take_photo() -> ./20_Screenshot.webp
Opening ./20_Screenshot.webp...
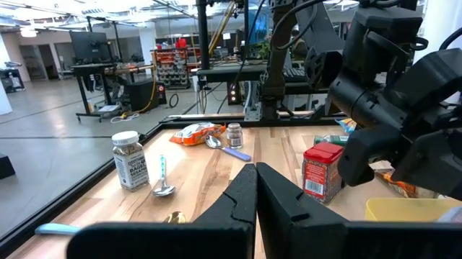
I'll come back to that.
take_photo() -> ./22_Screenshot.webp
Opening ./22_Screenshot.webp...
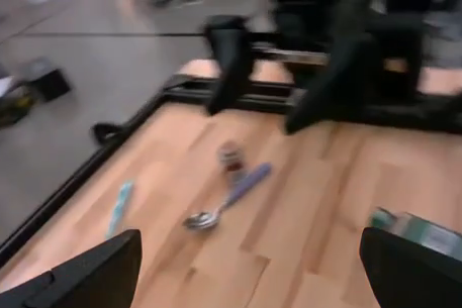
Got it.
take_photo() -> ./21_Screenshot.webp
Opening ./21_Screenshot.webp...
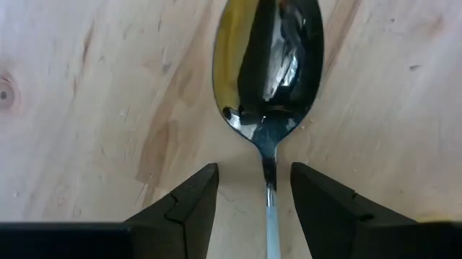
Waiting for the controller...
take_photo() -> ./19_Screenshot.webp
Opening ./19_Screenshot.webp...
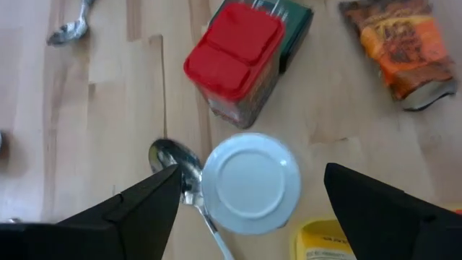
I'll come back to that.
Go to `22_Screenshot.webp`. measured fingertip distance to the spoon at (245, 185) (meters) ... 0.369
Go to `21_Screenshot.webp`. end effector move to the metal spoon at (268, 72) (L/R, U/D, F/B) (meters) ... right: 0.004, then up: 0.046, then back: 0.000
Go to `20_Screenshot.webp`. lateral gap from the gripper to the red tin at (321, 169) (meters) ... right: 0.123
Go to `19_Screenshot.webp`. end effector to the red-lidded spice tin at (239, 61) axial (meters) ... 0.056
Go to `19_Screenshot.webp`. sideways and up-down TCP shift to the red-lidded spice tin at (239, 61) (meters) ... left: 0.006, then up: 0.047
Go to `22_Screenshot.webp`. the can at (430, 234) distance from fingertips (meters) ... 0.292
